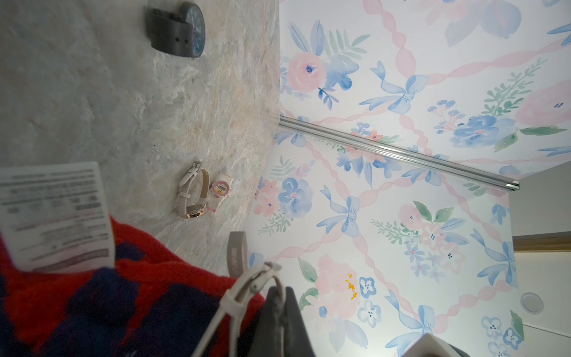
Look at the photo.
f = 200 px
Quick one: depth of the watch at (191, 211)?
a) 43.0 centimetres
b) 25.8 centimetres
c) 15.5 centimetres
b
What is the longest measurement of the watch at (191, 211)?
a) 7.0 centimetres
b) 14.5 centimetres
a
